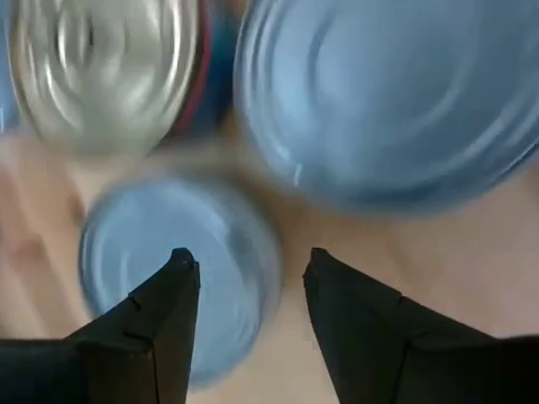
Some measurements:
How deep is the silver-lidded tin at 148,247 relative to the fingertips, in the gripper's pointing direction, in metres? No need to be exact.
0.03 m
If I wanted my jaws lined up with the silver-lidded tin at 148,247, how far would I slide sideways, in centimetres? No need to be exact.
left by 4 cm
